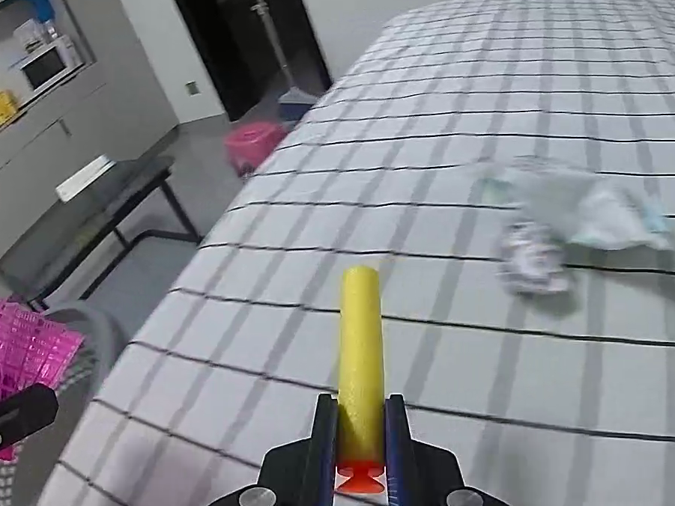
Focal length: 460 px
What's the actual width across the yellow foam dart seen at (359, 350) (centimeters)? 1.2 centimeters
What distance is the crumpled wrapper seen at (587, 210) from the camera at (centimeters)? 19.8 centimeters
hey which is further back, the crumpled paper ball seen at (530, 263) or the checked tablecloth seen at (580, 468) the crumpled paper ball
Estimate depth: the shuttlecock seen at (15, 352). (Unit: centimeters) 15.5 centimeters
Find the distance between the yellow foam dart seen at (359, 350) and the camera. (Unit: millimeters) 127 millimeters
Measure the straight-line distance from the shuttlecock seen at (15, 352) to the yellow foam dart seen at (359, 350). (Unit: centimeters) 14.8 centimeters
